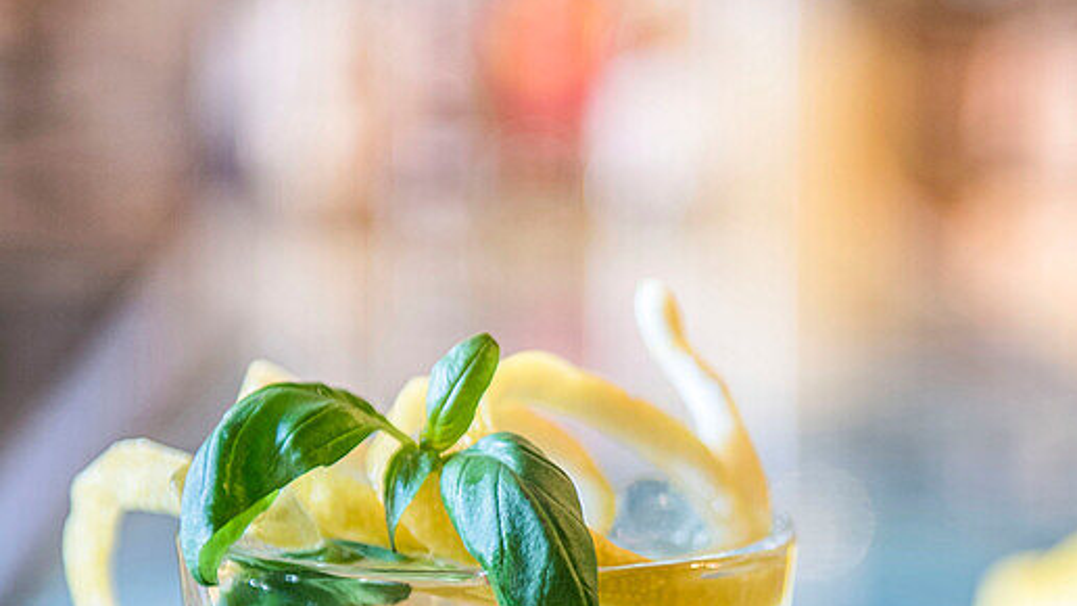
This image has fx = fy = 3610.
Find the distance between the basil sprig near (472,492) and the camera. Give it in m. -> 0.476
